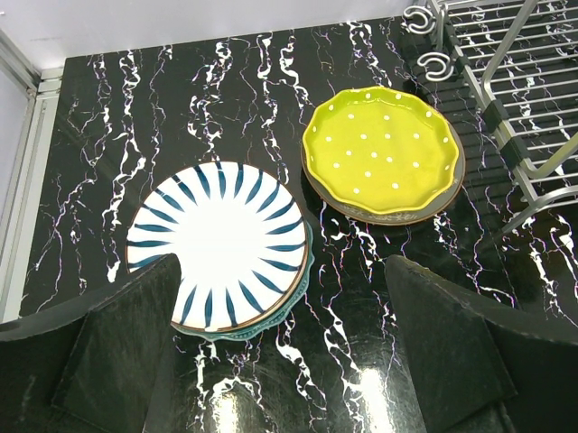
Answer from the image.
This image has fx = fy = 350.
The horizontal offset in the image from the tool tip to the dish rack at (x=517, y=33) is 24.9 cm right.
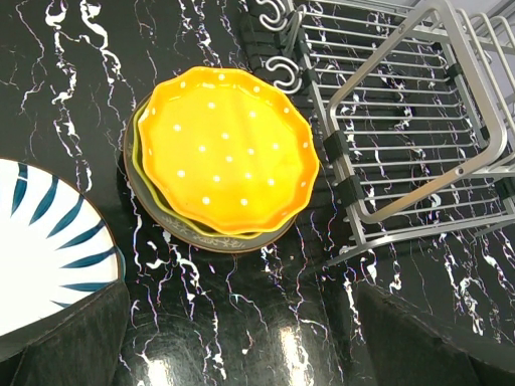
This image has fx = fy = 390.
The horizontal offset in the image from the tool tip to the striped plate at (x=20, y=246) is 19.2 cm left.
